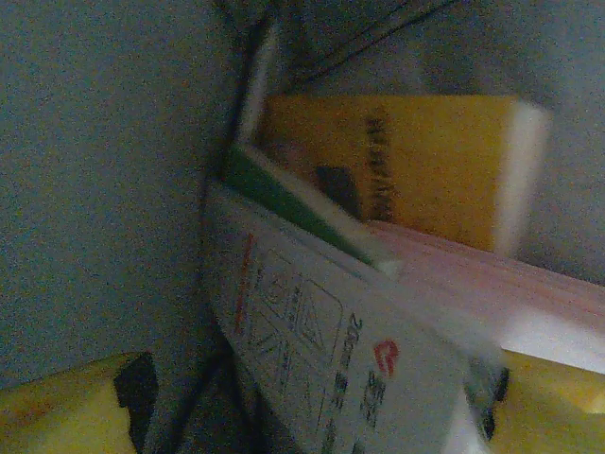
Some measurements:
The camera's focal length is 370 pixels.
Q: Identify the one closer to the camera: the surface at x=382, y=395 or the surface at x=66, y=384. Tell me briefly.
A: The closer one is the surface at x=66, y=384.
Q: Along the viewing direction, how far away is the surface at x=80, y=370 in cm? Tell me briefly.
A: The depth is 8.0 centimetres.
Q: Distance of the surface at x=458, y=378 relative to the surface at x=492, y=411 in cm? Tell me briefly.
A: About 1.0 centimetres, straight-line.
